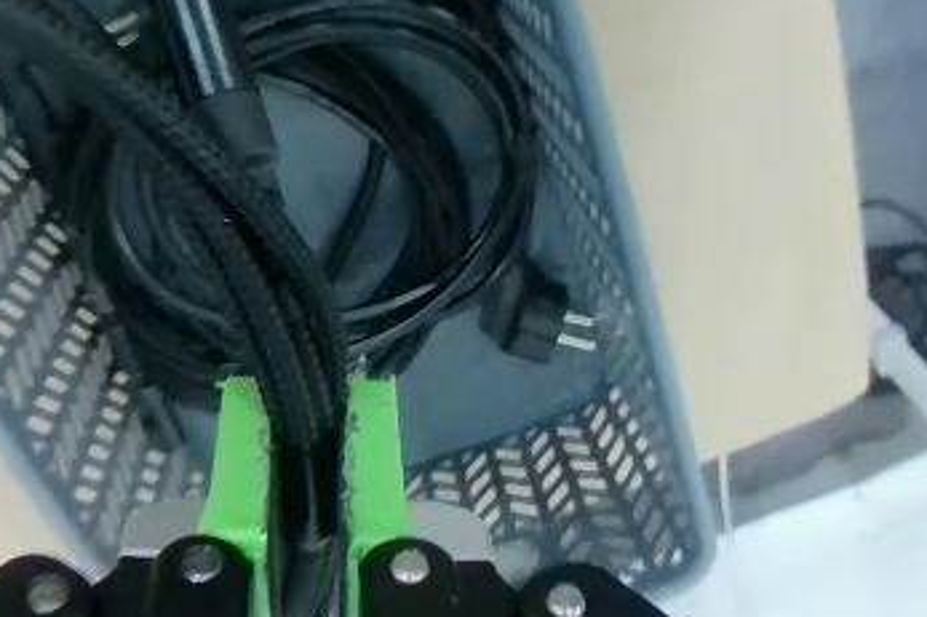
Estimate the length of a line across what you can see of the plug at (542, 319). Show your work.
Actual span ≈ 3.5 cm
Edge pixels: (509, 353), (568, 294)
Span in the image = √((568 - 509)² + (353 - 294)²) = 83 px
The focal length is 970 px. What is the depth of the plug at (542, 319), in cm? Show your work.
Distance = focal length × actual span / span in the image = 970 × 3.5 / 83 = 40.9 cm
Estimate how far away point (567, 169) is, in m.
0.359
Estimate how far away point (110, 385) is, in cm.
37.9
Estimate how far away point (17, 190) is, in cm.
35.4
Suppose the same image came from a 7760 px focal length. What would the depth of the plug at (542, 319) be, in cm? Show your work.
Distance = focal length × actual span / span in the image = 7760 × 3.5 / 83 = 327.2 cm
